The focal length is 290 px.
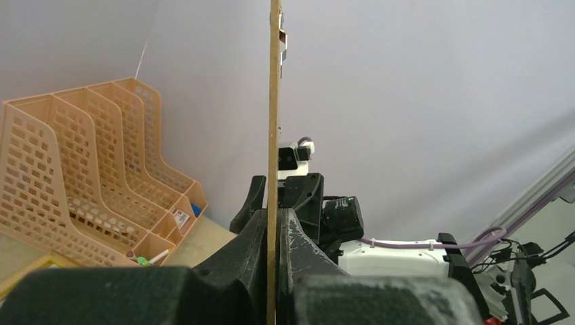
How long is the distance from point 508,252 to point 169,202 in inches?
36.74

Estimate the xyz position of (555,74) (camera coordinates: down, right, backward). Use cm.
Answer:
(-19.5, 56.8, -62.1)

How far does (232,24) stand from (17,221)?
603mm

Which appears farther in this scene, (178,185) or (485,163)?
(178,185)

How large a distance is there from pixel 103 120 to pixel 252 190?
0.394 metres

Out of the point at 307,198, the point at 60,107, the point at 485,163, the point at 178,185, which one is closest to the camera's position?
the point at 307,198

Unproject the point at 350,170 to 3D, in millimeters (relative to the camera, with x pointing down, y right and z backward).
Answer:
(13, 156, -779)

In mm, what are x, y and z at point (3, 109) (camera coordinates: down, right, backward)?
(-86, -442, -443)

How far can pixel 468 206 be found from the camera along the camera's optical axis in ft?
2.476

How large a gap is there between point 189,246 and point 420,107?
26.55 inches

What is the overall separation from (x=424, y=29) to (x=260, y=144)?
1.571ft

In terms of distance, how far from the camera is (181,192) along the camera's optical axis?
836 millimetres

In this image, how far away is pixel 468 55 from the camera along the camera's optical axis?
63.5 cm

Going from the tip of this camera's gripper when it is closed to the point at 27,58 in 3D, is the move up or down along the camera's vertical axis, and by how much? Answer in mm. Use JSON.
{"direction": "up", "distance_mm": 208}

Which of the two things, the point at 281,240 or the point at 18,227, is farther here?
the point at 18,227

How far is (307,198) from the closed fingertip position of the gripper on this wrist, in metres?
0.257

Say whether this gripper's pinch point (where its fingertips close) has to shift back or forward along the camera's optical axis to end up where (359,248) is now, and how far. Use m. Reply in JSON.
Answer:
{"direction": "forward", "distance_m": 0.345}

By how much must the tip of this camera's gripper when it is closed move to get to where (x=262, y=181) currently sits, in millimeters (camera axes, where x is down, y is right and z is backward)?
(1, -39, -310)

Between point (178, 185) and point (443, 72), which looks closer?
point (443, 72)

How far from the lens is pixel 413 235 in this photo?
81.2cm

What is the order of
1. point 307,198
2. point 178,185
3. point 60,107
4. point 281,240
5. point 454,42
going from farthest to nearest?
point 178,185 > point 454,42 > point 60,107 > point 307,198 > point 281,240

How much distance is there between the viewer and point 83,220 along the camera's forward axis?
2.069 feet

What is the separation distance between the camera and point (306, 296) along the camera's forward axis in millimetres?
32

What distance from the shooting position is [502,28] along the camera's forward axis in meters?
0.606

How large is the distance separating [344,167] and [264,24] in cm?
40.9

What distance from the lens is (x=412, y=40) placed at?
644mm

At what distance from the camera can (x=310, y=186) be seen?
1.371ft
